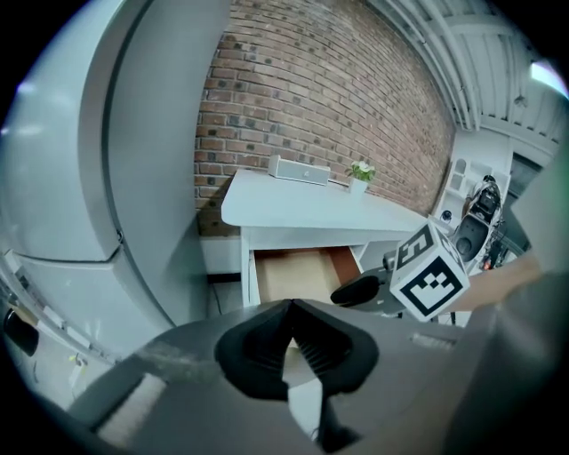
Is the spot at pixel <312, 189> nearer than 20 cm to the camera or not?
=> No
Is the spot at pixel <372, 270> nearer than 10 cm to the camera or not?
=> No
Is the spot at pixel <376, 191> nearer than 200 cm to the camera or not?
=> Yes
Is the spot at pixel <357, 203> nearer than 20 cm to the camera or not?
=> No
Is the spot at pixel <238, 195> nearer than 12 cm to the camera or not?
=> No
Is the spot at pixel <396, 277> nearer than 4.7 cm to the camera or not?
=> No
